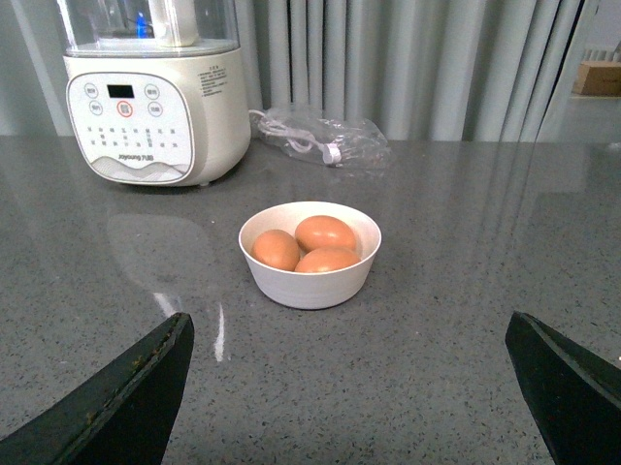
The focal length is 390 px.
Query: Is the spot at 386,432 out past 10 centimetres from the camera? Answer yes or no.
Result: Yes.
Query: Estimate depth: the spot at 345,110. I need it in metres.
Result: About 0.704 metres.
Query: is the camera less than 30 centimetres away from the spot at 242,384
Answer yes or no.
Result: Yes.
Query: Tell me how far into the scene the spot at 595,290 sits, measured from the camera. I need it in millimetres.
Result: About 331 millimetres.
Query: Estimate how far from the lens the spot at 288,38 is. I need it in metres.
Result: About 0.639 metres.
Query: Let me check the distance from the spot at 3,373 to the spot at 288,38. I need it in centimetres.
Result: About 59.5 centimetres.
